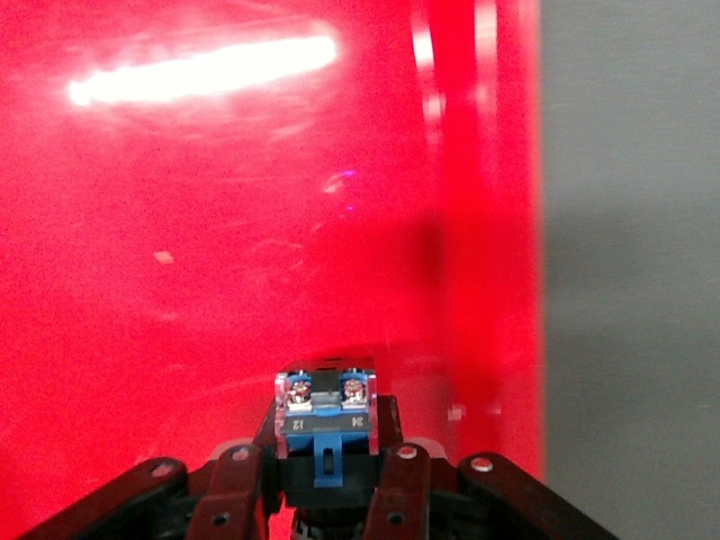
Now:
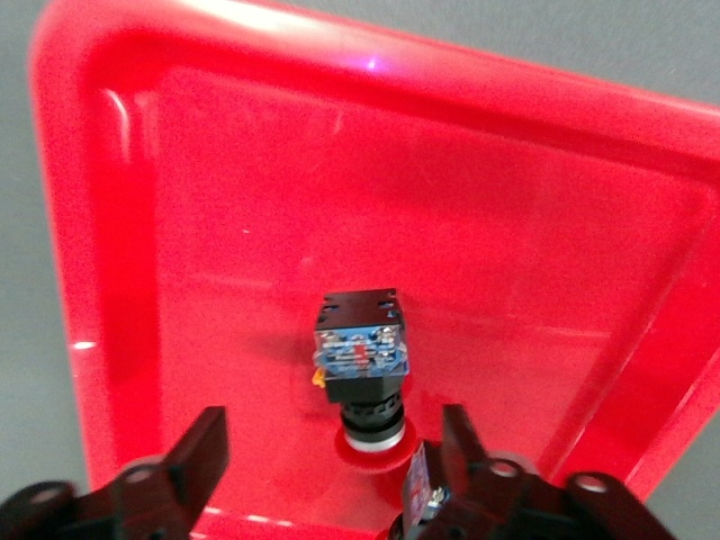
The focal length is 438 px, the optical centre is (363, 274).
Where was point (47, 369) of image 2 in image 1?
out of view
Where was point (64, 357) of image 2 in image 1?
out of view
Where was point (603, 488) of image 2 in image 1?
on the gripper
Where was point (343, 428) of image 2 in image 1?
moved
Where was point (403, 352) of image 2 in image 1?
moved
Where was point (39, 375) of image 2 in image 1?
out of view
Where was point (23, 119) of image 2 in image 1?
out of view
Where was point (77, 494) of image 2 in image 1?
on the gripper
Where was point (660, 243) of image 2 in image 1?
out of view
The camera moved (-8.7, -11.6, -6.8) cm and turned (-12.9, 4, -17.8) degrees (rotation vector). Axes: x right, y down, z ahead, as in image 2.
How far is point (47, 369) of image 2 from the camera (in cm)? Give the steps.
Same point in image 1: out of view, so can't triangulate
Depth: about 21.3 cm
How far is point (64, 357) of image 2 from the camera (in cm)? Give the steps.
Same point in image 1: out of view, so can't triangulate
Depth: about 20.9 cm
